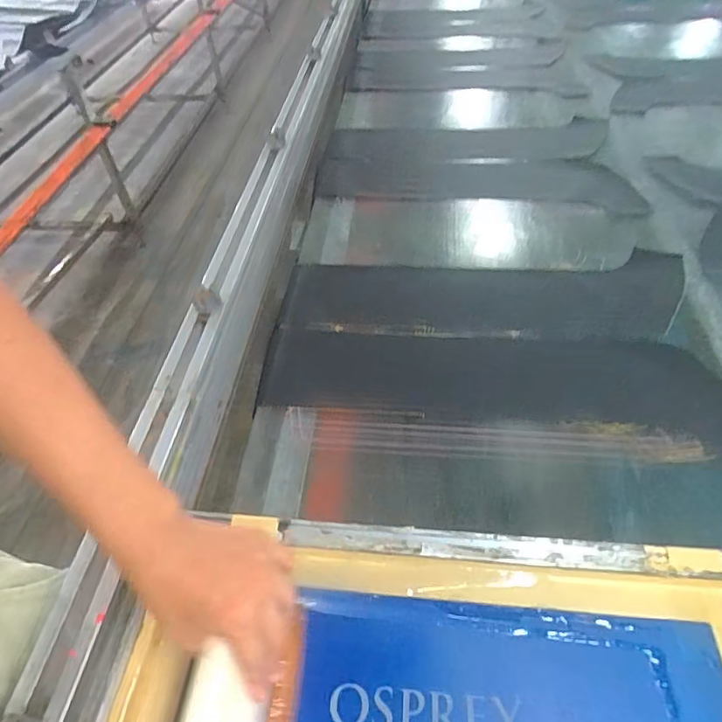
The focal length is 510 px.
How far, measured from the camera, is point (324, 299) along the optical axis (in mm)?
738

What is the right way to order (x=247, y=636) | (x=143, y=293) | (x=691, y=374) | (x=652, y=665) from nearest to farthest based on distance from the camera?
1. (x=247, y=636)
2. (x=652, y=665)
3. (x=691, y=374)
4. (x=143, y=293)

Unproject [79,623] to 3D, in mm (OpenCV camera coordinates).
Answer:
(-246, 230, 445)

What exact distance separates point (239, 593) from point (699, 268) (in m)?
0.761

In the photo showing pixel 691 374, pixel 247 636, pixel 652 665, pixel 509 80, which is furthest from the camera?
pixel 509 80

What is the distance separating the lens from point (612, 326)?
0.647 meters

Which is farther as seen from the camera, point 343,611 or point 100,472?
point 343,611

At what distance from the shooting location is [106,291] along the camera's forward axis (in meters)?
1.900

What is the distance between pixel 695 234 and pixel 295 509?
28.14 inches

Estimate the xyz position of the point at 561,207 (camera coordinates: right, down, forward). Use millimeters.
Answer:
(329, -251, 831)

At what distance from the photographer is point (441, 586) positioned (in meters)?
0.471

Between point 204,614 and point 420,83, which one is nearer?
point 204,614

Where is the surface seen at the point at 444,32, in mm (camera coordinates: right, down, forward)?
(222, -874, 1352)

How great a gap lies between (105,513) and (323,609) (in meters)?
0.220

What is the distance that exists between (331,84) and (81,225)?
43.68 inches

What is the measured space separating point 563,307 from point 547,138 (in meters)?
0.493

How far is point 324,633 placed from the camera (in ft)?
1.476

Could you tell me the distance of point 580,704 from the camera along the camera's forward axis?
40.6cm

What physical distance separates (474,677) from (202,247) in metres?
1.700

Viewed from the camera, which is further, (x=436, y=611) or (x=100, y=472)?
(x=436, y=611)

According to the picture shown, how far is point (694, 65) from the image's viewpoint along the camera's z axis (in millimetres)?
1080

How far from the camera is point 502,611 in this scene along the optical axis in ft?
1.485

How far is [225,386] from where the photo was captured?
0.650 metres
